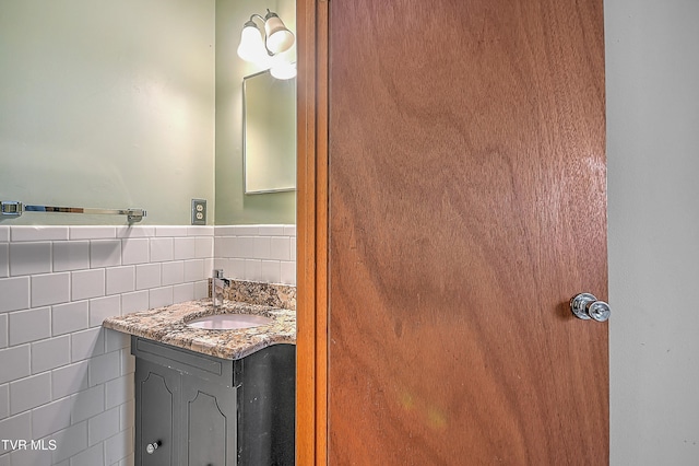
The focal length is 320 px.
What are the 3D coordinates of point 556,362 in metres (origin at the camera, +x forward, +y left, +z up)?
(0.67, -0.43, -0.27)

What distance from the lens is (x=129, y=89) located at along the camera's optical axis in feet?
4.24

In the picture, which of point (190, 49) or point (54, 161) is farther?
point (190, 49)

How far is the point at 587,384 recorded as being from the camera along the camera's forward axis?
693 mm

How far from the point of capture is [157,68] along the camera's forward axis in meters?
1.39

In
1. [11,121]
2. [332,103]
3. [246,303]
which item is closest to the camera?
[332,103]

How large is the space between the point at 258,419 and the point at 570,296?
92 centimetres

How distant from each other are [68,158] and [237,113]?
0.69 metres

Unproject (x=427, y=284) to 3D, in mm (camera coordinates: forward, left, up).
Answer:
(621, -151, -100)

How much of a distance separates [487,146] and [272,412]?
996 millimetres

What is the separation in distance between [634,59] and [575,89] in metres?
0.36

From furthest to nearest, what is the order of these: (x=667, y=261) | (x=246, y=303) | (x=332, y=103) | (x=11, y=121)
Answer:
(x=246, y=303) > (x=11, y=121) > (x=667, y=261) > (x=332, y=103)

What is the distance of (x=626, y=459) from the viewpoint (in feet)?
2.82

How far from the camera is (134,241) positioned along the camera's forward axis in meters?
1.29

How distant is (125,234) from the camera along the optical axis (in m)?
1.27

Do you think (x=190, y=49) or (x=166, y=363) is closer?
(x=166, y=363)

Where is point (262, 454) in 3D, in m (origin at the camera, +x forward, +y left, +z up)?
(0.99, 0.27, -0.68)

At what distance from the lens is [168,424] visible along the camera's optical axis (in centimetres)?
110

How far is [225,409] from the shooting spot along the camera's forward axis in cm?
95

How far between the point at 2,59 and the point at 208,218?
32.9 inches

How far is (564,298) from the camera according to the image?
0.68 metres

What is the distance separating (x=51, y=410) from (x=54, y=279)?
1.43 ft
